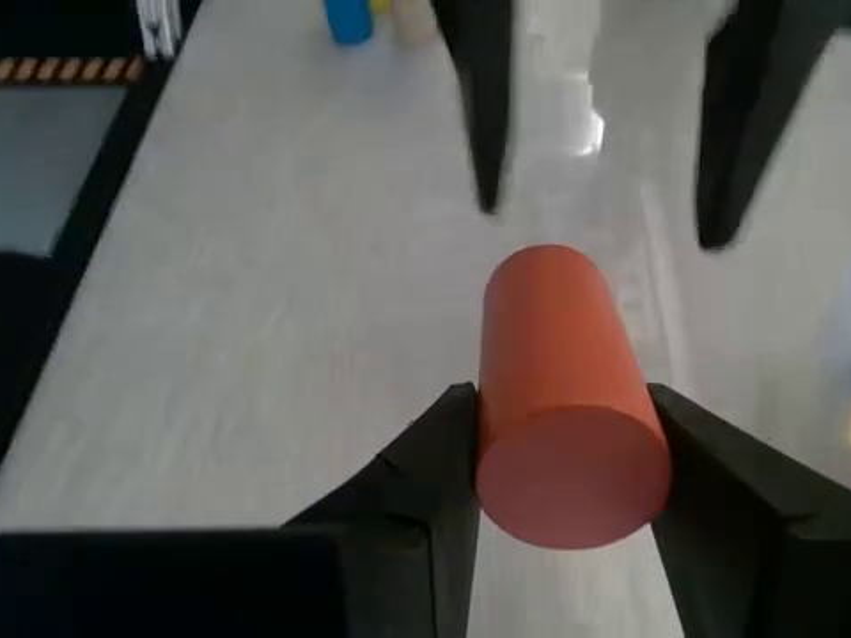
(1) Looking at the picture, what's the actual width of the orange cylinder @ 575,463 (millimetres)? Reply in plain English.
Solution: Width-wise, the orange cylinder @ 575,463 comes in at 26 mm.
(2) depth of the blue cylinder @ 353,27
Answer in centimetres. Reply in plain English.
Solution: Along the camera's viewing axis, the blue cylinder @ 353,27 is 38.7 cm out.
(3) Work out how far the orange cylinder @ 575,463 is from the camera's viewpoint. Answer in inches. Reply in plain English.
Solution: From where the picture was taken, the orange cylinder @ 575,463 is about 3.2 in away.
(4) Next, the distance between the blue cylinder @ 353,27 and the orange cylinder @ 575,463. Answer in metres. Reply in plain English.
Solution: Straight-line distance, the blue cylinder @ 353,27 to the orange cylinder @ 575,463: 0.390 m.
